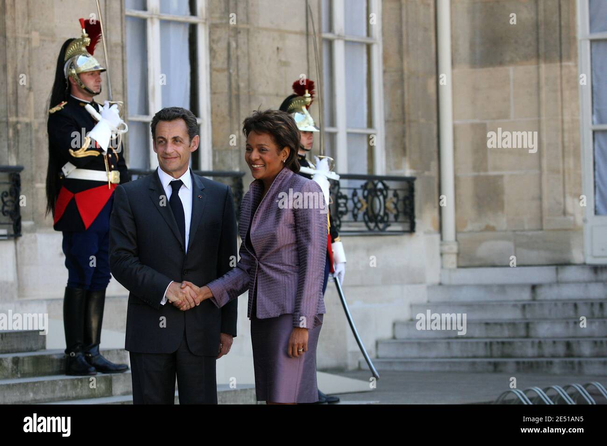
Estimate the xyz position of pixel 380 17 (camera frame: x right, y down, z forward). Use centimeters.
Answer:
(78, -210, 1116)

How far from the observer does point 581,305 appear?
33.9ft

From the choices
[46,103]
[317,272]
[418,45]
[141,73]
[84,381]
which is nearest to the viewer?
[317,272]

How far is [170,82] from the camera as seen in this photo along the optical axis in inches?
380

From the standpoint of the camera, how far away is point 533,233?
11188mm

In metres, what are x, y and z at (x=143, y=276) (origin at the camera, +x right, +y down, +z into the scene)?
(-0.62, 0.21, 4.25)

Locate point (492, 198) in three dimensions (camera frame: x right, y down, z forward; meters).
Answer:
(1.96, -0.26, 11.32)

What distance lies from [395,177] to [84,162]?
5.17 meters

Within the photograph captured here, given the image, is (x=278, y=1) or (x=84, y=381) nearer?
(x=84, y=381)

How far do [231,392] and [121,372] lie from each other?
72cm

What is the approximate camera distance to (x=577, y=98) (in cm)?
1116

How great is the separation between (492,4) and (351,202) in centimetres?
264

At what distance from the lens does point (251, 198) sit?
446 centimetres

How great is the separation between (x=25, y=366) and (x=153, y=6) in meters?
4.10

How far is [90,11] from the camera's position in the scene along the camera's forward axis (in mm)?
8828

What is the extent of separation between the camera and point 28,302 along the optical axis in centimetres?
809

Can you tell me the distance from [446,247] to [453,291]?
1.72 ft

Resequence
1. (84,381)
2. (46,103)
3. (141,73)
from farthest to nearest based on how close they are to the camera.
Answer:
(141,73)
(46,103)
(84,381)

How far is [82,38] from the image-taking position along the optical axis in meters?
6.48

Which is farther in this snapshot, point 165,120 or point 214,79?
point 214,79

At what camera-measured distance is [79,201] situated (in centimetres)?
629

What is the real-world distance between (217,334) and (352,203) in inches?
252

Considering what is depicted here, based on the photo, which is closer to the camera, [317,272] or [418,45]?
[317,272]
